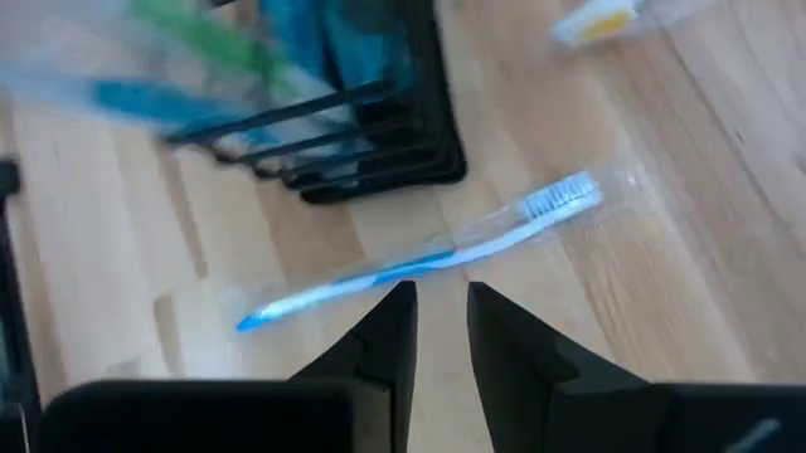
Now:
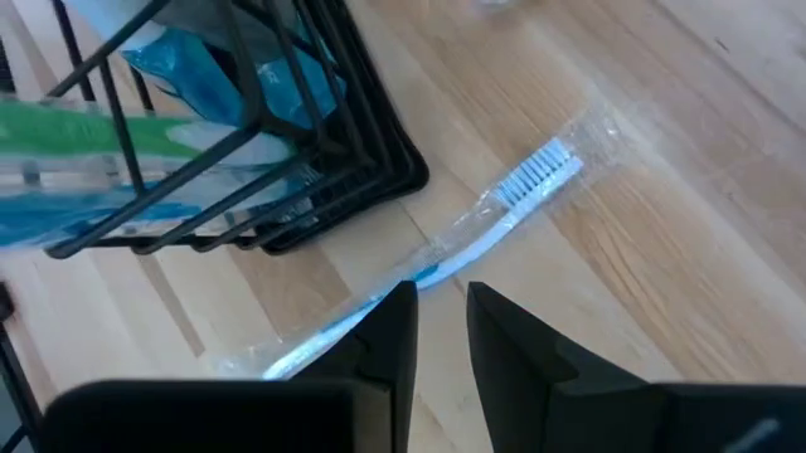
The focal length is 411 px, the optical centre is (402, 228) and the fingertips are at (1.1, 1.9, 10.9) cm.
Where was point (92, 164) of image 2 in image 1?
[217, 71]
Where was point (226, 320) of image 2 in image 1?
[237, 252]
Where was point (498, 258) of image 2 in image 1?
[507, 259]
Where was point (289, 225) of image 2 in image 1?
[331, 182]
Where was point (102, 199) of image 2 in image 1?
[219, 109]
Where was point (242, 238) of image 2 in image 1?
[290, 180]
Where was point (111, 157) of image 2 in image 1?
[243, 74]
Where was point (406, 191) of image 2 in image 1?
[441, 181]
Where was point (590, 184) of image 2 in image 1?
[601, 218]
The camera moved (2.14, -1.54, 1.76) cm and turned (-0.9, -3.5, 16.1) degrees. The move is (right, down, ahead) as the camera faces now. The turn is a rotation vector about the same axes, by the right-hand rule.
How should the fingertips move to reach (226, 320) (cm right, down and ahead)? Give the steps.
Match in image 1: (237, 252)
Lens distortion: small
Without the rotation = (237, 252) rotated by (0.9, 3.5, -16.1) degrees = (277, 285)
Parallax in x = 277 − 226 = 51 px
Pixels from centre = 277 − 402 = -125 px
Depth = (focal length × move right − pixels from centre × move ahead) / parallax = (411 × 2.14 − (-125) × 1.76) / 51 = (879.54 − (-220)) / 51 = 1099.54 / 51 = 21.6 cm
Right of the camera ≈ -9.4 cm
Down from the camera ≈ 4.9 cm
From the fingertips = (right, down, depth) − fingertips = (-9.4, 4.9, 21.6) − (1.1, 1.9, 10.9) = (-10.5, 3.0, 10.7) cm
Is that point where the fingertips would close? no
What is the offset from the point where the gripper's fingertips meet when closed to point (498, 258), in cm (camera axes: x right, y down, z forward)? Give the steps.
Match in image 1: (507, 259)
Lens distortion: small
Without the rotation = (507, 259) rotated by (0.9, 3.5, -16.1) degrees = (538, 219)
Parallax in x = 538 − 498 = 40 px
Pixels from centre = 538 − 402 = 136 px
Depth = (focal length × move right − pixels from centre × move ahead) / parallax = (411 × 2.14 − 136 × 1.76) / 40 = (879.54 − 239.36) / 40 = 640.18 / 40 = 16.0 cm
Right of the camera = (x − centre x) × depth / focal length = (498 − 402) × 16.0 / 411 = 3.7 cm
Down from the camera = (y − centre y) × depth / focal length = (258 − 228) × 16.0 / 411 = 1.2 cm
From the fingertips = (right, down, depth) − fingertips = (3.7, 1.2, 16.0) − (1.1, 1.9, 10.9) = (2.6, -0.7, 5.1) cm
Is that point where the fingertips would close? no
